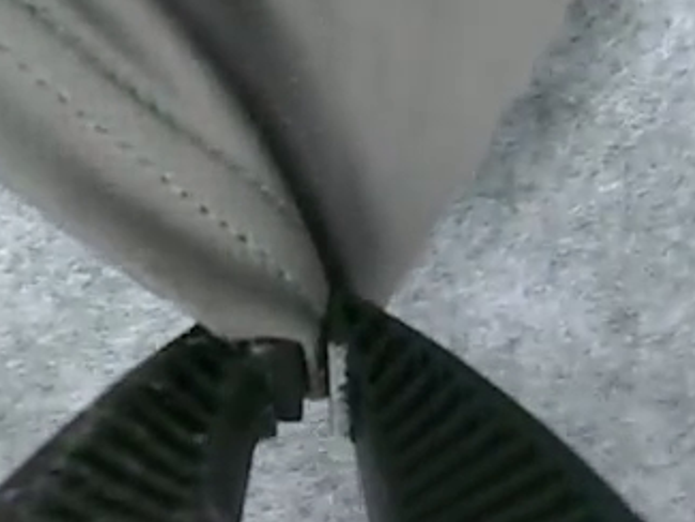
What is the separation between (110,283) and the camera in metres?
0.166

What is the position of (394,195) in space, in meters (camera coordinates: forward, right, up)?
(0.155, 0.008, 0.010)

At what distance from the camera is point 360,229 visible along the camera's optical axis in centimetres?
15.8

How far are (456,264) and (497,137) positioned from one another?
0.93 inches

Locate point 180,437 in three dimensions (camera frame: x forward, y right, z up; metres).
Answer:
(0.105, -0.018, -0.019)

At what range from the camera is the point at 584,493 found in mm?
95

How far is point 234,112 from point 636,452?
0.098 m

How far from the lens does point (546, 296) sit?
0.546 ft

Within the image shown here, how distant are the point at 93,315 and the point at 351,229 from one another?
0.048 meters

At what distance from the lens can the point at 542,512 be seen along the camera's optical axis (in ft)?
0.308

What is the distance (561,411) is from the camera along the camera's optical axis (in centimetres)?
17.7

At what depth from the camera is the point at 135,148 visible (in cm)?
14.5

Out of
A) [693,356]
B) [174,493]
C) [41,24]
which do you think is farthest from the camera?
[693,356]

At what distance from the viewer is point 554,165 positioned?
15.5 cm

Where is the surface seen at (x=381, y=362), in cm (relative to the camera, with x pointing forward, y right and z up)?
(12.1, 0.4, -1.3)

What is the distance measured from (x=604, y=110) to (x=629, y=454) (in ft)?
0.224

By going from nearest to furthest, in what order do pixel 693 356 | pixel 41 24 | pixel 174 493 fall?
pixel 174 493 → pixel 41 24 → pixel 693 356

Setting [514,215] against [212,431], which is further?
[514,215]

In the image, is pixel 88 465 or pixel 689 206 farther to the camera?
pixel 689 206

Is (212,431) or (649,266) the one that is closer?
(212,431)

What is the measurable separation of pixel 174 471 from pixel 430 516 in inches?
1.03

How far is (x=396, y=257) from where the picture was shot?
163mm
